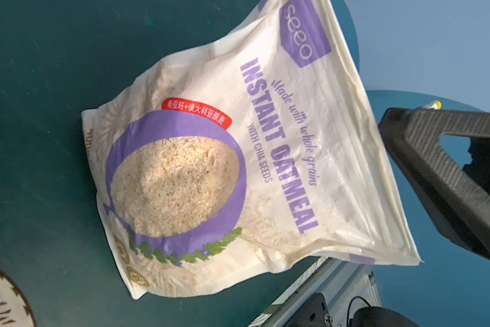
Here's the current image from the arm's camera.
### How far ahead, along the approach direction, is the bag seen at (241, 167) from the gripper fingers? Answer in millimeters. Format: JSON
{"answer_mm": 96}

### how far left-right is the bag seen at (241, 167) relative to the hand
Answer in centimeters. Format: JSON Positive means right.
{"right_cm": 1.5}

